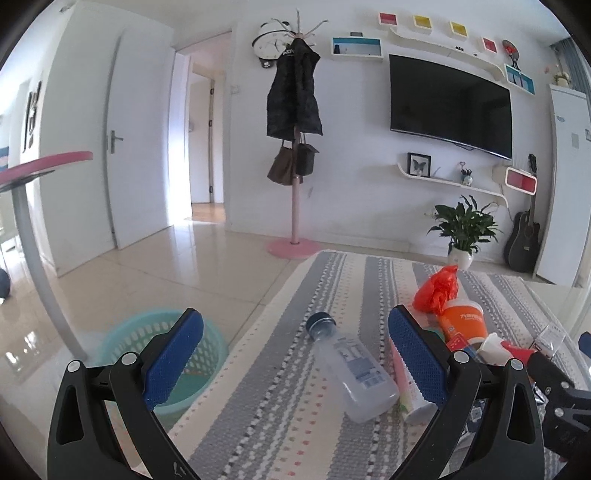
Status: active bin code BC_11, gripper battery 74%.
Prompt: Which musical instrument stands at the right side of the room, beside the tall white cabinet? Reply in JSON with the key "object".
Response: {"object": "guitar"}

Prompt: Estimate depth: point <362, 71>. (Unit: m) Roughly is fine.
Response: It's roughly 1.4 m from the lens.

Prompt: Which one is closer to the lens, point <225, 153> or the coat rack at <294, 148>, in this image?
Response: That would be the coat rack at <294, 148>.

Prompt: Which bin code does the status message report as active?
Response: The active bin code is BC_11.

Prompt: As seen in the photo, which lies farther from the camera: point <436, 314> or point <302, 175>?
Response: I'd go with point <302, 175>.

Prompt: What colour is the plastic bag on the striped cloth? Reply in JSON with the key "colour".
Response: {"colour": "red"}

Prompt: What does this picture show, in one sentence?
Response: A wide-angle view of a bright living room, with black gripper jaws with blue pads in front of a striped cloth holding a clear bottle and other items, and a wall-mounted TV, a coat rack and a guitar behind.

